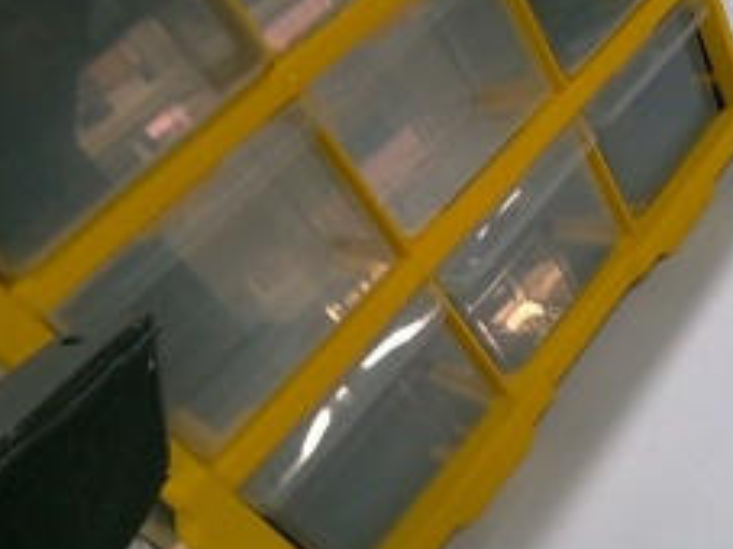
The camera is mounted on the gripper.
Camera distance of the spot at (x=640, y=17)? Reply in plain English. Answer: The distance from the camera to the spot at (x=640, y=17) is 36.6 cm.
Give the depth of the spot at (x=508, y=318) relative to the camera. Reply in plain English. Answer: From the viewpoint of this photo, the spot at (x=508, y=318) is 34.1 cm away.
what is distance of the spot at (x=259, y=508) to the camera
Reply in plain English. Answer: The distance from the camera to the spot at (x=259, y=508) is 27.0 cm.
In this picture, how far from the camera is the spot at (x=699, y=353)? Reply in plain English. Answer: In camera coordinates, the spot at (x=699, y=353) has a depth of 32.6 cm.
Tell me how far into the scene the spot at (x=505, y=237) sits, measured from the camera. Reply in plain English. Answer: The camera depth at the spot at (x=505, y=237) is 31.9 cm.
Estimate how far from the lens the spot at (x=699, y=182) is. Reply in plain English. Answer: From where the picture was taken, the spot at (x=699, y=182) is about 39.4 cm away.
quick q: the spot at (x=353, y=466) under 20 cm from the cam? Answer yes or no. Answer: No
